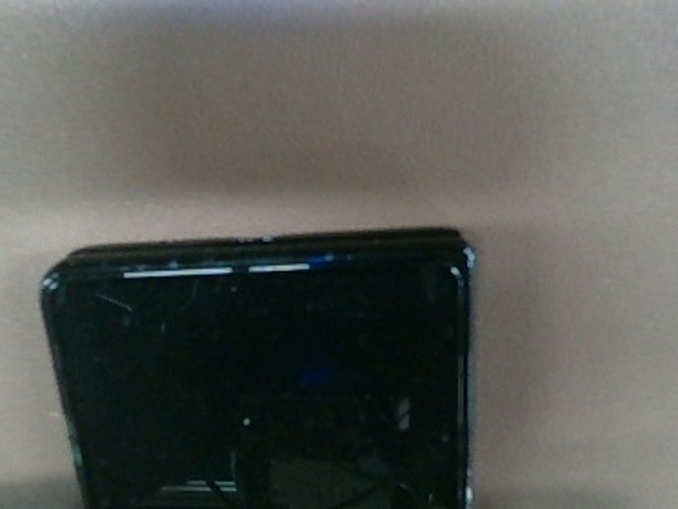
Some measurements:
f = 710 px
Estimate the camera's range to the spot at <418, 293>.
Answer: I'd say 113 mm.
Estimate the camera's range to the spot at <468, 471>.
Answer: I'd say 123 mm.
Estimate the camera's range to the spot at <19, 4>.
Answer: I'd say 108 mm.
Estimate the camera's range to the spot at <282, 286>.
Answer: I'd say 112 mm.
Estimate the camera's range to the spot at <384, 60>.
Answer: I'd say 111 mm.
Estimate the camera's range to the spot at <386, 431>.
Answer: I'd say 120 mm.
